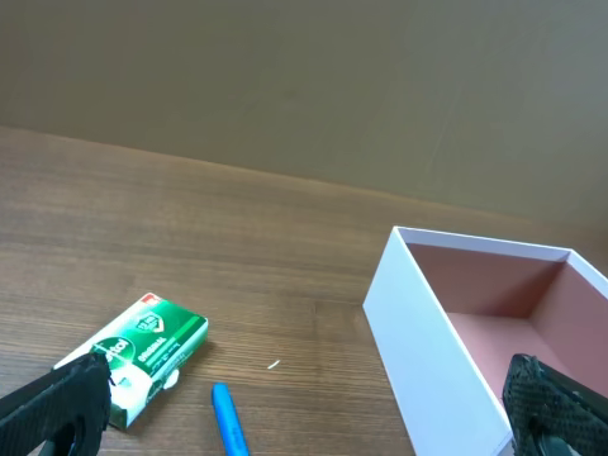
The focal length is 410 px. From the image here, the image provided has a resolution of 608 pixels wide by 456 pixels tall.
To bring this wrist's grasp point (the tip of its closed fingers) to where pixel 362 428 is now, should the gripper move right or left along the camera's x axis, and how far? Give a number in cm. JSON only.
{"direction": "right", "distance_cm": 4.1}

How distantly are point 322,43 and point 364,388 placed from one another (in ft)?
1.397

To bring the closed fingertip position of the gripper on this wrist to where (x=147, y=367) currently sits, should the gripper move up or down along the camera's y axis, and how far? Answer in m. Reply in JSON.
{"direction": "down", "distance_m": 0.054}

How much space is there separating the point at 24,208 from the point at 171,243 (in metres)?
0.153

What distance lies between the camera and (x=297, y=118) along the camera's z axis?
585mm

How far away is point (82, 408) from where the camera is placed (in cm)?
8.5

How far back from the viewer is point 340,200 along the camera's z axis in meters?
0.594

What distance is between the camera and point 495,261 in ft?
1.262

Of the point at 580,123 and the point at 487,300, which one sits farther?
the point at 580,123

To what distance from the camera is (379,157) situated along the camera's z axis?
625 mm

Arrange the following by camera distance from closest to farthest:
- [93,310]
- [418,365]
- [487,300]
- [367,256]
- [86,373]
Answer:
[86,373], [418,365], [93,310], [487,300], [367,256]

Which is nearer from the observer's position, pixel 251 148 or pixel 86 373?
pixel 86 373

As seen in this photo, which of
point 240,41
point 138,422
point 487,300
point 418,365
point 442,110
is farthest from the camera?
point 442,110

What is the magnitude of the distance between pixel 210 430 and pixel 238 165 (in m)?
0.422

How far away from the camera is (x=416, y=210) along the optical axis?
24.49 inches

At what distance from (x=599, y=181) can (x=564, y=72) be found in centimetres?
21.2

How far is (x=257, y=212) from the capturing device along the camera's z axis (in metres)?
0.512

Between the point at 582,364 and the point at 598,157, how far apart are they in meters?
0.425

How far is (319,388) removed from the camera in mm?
306

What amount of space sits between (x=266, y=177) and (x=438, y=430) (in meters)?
0.428

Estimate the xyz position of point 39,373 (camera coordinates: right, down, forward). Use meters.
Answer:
(-0.172, 0.094, 0.267)

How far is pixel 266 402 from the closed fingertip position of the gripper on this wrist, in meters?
0.211

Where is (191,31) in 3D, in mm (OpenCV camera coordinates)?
(-142, -249, 519)

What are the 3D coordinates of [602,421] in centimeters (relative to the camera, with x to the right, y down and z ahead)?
(4.7, 3.1, 6.4)

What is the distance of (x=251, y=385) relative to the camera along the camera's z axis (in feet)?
0.965

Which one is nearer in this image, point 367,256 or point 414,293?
point 414,293

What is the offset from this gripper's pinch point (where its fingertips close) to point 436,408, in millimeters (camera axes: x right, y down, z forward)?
(83, 80, 161)
